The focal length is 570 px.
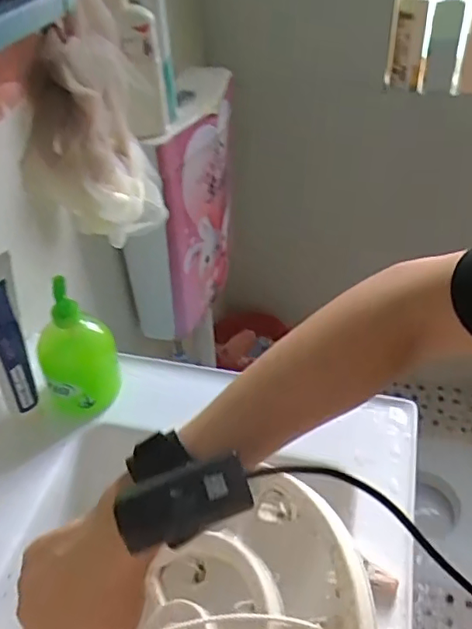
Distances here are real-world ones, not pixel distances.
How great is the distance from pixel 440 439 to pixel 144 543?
140.5 cm

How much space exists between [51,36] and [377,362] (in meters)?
0.374

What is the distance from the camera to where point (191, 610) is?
51.2cm

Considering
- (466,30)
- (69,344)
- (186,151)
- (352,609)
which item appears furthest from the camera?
(466,30)

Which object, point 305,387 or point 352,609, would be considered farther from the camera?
point 352,609

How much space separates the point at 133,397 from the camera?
2.230ft

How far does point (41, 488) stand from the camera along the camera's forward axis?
1.853 ft

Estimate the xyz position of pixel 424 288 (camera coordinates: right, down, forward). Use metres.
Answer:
(0.113, -0.016, 0.343)

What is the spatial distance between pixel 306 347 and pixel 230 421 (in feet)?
0.217

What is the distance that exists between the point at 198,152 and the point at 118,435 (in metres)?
0.468

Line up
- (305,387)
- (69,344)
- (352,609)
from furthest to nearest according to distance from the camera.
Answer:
(69,344), (352,609), (305,387)

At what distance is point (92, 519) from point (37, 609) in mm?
59

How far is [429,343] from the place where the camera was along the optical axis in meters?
0.349

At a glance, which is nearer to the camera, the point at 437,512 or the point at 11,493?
the point at 11,493

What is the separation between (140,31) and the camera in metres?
0.711

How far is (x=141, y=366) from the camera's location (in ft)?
2.251

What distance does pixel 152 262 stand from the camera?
922mm

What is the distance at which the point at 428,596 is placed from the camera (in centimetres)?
125.3

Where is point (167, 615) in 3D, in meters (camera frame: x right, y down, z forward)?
(-0.062, 0.269, 0.512)

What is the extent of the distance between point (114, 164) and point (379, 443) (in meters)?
0.392

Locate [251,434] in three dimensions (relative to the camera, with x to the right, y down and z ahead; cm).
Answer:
(1.0, 7.5, 35.9)

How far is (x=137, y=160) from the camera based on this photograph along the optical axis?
1.926 feet

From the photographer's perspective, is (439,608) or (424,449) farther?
(424,449)
